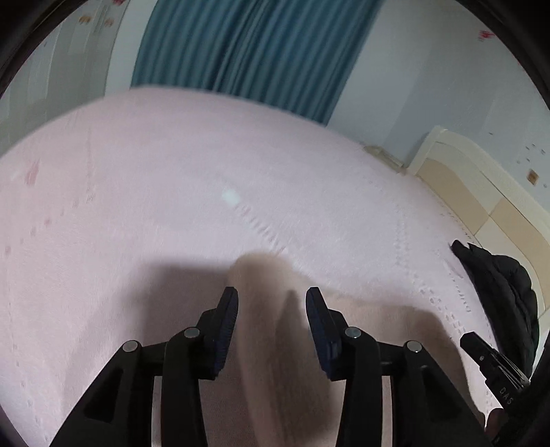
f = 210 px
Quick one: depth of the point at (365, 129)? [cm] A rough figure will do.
184 cm
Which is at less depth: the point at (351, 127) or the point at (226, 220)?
The point at (226, 220)
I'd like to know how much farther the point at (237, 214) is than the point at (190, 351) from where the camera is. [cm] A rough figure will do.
22 cm
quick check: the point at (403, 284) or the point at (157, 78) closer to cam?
The point at (403, 284)
